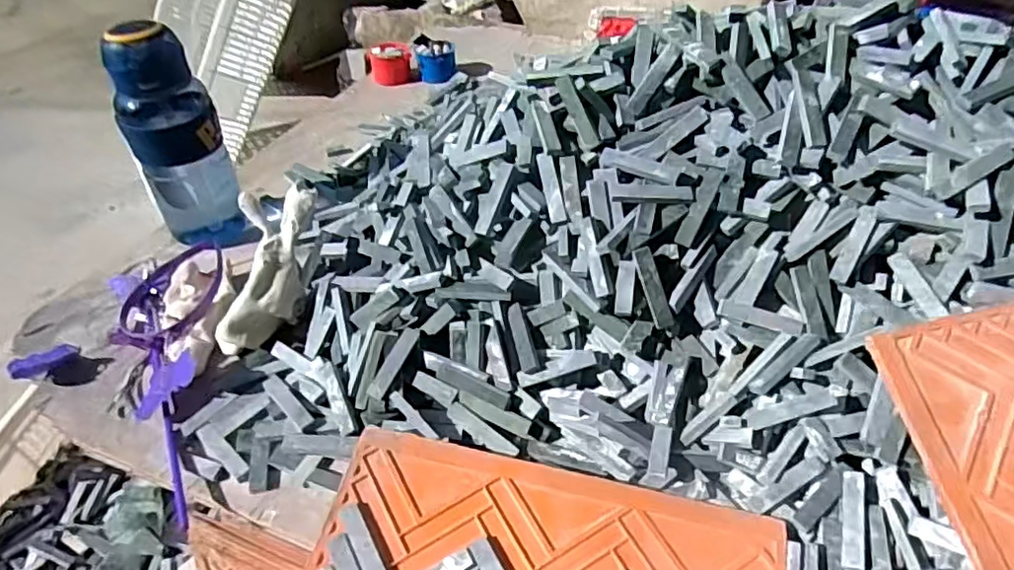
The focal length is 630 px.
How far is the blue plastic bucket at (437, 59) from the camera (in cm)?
96.8
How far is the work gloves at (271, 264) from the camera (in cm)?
55.4
